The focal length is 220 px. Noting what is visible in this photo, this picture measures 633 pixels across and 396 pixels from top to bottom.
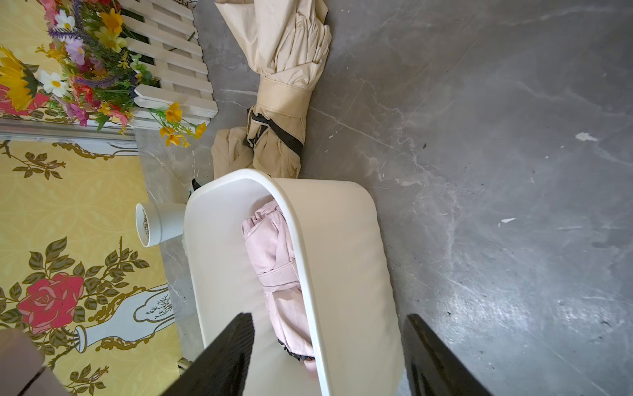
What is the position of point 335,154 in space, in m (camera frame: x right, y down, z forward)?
(0.016, -0.050, 0.272)

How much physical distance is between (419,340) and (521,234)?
0.512 feet

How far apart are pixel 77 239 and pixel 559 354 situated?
0.993m

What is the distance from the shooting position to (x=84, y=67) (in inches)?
11.65

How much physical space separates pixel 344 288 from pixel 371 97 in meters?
0.181

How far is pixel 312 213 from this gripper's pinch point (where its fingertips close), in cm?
6.8

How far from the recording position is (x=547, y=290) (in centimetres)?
16.8

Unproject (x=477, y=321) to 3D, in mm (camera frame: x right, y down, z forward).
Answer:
(138, 102, 198)

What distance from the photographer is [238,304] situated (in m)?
0.251

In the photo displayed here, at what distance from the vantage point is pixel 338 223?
0.562 feet

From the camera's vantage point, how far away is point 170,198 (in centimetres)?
62.6

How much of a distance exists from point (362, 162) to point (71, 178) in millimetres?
891

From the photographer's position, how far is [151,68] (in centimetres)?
34.5

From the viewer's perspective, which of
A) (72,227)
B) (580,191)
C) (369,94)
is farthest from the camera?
(72,227)

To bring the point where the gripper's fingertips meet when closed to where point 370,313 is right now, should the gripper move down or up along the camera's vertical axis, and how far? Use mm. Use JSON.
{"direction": "down", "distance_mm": 37}

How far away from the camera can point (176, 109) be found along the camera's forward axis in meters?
0.358

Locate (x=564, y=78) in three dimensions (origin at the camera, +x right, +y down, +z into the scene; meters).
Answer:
(0.164, -0.077, 0.151)

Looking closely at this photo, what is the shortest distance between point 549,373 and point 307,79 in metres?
0.323

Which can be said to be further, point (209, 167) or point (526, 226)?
point (209, 167)

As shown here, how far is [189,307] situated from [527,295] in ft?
2.357

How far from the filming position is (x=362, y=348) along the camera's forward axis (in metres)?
0.163

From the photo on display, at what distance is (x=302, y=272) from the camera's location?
0.127 meters

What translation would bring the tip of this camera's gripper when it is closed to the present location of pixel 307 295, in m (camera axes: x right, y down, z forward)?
(-0.010, 0.001, 0.032)

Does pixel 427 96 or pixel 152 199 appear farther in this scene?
pixel 152 199

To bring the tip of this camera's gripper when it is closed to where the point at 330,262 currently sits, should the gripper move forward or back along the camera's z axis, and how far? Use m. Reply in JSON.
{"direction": "forward", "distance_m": 0.055}

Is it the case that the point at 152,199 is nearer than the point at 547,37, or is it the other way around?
the point at 547,37

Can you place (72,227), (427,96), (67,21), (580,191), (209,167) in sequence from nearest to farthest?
1. (580,191)
2. (427,96)
3. (67,21)
4. (209,167)
5. (72,227)
